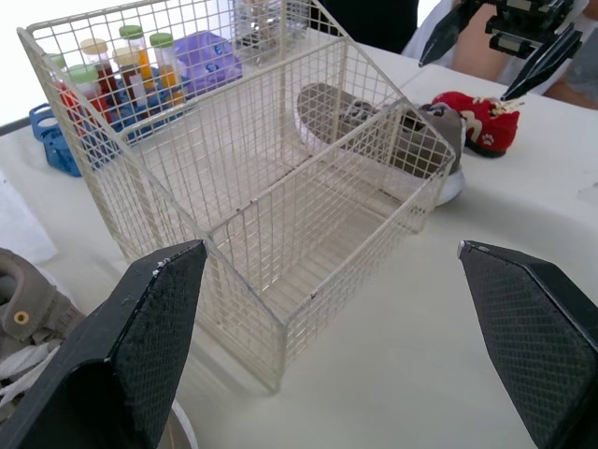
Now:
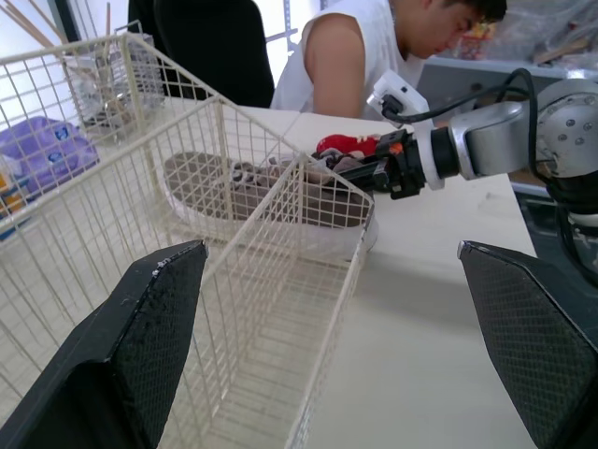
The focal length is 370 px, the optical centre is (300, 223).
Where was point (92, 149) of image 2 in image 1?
[240, 66]
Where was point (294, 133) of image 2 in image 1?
[417, 83]
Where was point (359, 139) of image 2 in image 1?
[475, 100]
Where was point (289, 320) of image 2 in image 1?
[358, 235]
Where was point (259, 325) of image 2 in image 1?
[334, 232]
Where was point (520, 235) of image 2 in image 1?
out of view
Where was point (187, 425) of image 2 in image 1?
[264, 279]
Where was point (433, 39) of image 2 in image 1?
out of view
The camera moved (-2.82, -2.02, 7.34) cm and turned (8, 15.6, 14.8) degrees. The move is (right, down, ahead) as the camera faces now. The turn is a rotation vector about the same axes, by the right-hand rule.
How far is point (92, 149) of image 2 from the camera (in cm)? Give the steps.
Same point in image 1: (240, 66)
Lens distortion: small
With the camera's turn undone = (240, 66) rotated by (-8, -15.6, -14.8) degrees = (100, 146)
Parallax in x = 100 − 92 = 8 px, too small to triangulate
Depth by eye ≈ 52.6 cm
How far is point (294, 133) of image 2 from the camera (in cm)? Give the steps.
Same point in image 1: (417, 83)
Lens distortion: small
With the camera's turn undone = (417, 83) rotated by (-8, -15.6, -14.8) degrees = (281, 132)
Parallax in x = 281 − 294 = -13 px
Pixels from centre = 281 − 300 = -19 px
Depth = (focal length × move right − pixels from centre × move ahead) / parallax = (370 × (-2.82) − (-19) × 7.34) / (-13) = (-1043.4 − (-139.46)) / (-13) = -903.94 / (-13) = 69.5 cm
